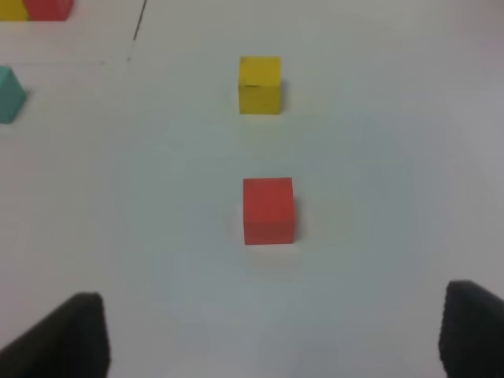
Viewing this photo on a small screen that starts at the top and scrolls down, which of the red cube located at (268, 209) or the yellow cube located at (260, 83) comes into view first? The yellow cube
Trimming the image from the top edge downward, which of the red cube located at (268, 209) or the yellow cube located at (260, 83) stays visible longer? The red cube
